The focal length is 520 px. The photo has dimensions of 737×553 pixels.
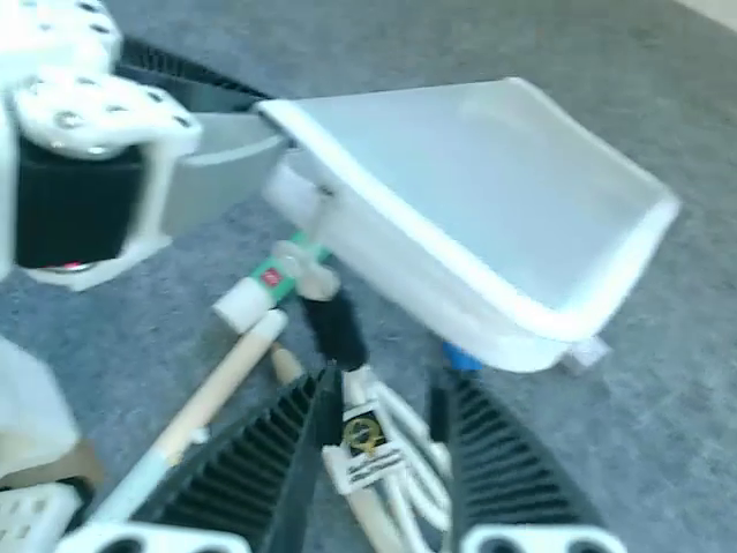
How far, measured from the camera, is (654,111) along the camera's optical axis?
332 mm

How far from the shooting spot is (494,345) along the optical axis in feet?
0.465

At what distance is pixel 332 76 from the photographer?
342 mm

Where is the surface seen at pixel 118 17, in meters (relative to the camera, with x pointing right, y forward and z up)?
(-0.175, 0.369, 0.181)

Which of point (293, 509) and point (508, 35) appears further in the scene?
point (508, 35)

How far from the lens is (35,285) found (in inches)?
10.29

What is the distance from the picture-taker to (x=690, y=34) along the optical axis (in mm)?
376

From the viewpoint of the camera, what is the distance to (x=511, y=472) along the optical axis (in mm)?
88

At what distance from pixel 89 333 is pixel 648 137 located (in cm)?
33.3

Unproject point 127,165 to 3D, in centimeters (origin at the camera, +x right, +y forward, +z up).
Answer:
(-5.5, 12.2, 2.5)

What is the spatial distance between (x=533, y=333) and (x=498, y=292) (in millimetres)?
14

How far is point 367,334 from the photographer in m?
0.249

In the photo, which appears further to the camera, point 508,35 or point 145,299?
point 508,35

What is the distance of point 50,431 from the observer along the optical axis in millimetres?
182

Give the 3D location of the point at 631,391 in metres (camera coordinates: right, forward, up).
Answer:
(0.120, 0.236, -0.053)

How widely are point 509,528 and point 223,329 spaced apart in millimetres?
198

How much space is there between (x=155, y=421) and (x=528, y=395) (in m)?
0.165

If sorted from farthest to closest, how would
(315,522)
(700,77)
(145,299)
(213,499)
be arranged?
(700,77) → (145,299) → (315,522) → (213,499)

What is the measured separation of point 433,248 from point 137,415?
0.531 ft

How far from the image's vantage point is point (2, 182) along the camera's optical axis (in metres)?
0.111

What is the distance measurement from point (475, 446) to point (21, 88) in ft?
0.402

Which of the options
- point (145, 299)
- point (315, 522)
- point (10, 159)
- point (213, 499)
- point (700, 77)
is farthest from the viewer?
point (700, 77)

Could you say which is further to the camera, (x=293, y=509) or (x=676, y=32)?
(x=676, y=32)
